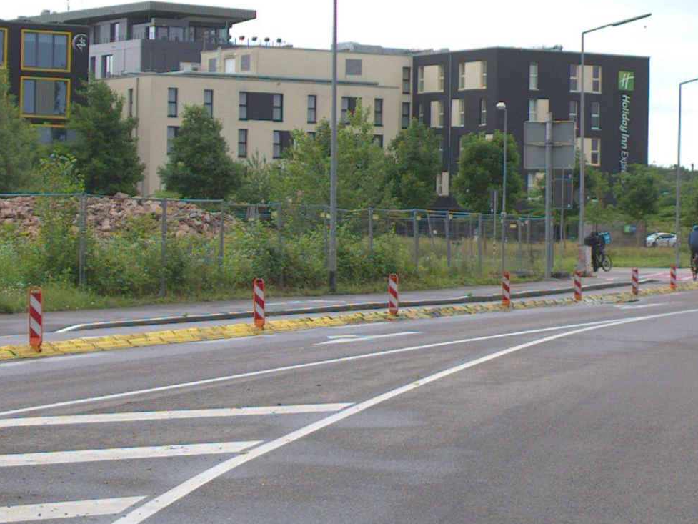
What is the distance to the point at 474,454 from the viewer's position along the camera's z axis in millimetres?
16321

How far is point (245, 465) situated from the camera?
14958 millimetres

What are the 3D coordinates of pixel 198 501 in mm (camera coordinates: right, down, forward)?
(-796, 1265, 13045)

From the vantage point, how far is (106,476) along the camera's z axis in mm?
14090

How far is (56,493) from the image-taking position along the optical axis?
13.3 m

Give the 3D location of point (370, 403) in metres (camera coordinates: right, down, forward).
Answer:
(0.18, 1.16, 20.15)

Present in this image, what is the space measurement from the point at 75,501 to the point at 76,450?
8.74 ft

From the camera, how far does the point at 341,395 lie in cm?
2084

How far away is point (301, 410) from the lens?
19118 millimetres

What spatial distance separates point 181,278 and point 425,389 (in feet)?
82.0

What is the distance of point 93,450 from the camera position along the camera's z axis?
50.7 ft

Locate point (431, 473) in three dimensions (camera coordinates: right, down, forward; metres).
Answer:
(0.50, 1.28, 14.93)

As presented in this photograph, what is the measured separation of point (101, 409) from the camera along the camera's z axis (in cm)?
1856

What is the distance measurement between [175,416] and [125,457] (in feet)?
10.1

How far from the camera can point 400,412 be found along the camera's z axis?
19.1 m
